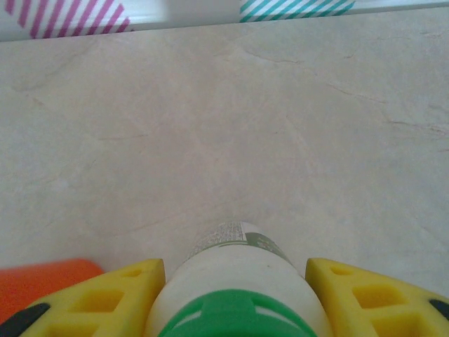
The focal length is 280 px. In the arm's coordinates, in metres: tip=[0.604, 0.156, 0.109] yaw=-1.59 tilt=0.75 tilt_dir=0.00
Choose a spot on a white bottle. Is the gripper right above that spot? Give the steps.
White bottle: at (237, 287)
Where the gripper would land: (225, 273)
Gap right in the picture ≈ 0.003 m
Gap up in the picture ≈ 0.000 m
Picture right, in the arm's axes = (cos(yaw), sin(yaw)) = (cos(-1.59), sin(-1.59)) = (-0.019, -1.000)
Picture up, in the arm's axes = (-sin(yaw), cos(yaw)) = (1.000, -0.019)
Move = gap right × picture right + gap up × picture up = 0.003 × (-0.019, -1.000) + 0.000 × (1.000, -0.019) = (0.000, -0.003) m
Target = tip + move = (0.604, 0.156) + (0.000, -0.003) = (0.604, 0.153) m
Length of the move = √(0.000² + (-0.003)²) = 0.003 m
Lined up (within 0.02 m)? 0.003 < 0.02, so yes
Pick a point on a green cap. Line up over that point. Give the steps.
Green cap: at (234, 312)
Where the gripper would land: (225, 273)
Gap right in the picture ≈ 0.002 m
Gap up in the picture ≈ -0.004 m
Picture right, in the arm's axes = (cos(yaw), sin(yaw)) = (cos(-1.59), sin(-1.59)) = (-0.019, -1.000)
Picture up, in the arm's axes = (-sin(yaw), cos(yaw)) = (1.000, -0.019)
Move = gap right × picture right + gap up × picture up = 0.002 × (-0.019, -1.000) + (-0.004) × (1.000, -0.019) = (-0.004, -0.002) m
Target = tip + move = (0.604, 0.156) + (-0.004, -0.002) = (0.600, 0.154) m
Length of the move = √((-0.004)² + (-0.002)²) = 0.004 m
Lined up before the move (within 0.02 m)? 0.004 < 0.02, so yes
